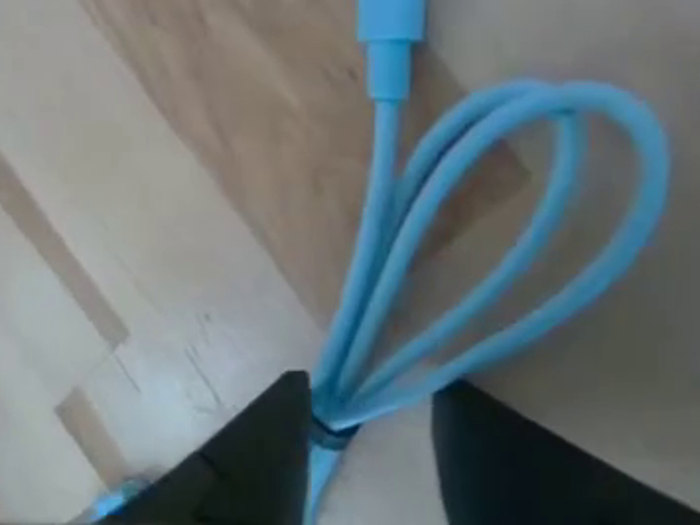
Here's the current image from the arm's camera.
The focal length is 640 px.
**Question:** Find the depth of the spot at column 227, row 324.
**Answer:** Maybe 121 mm.

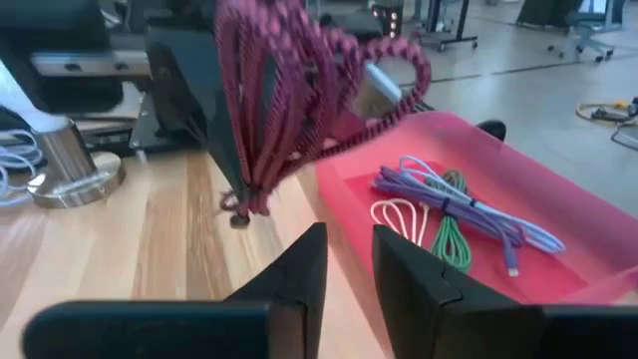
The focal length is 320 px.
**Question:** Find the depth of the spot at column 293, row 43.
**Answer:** Maybe 67 mm.

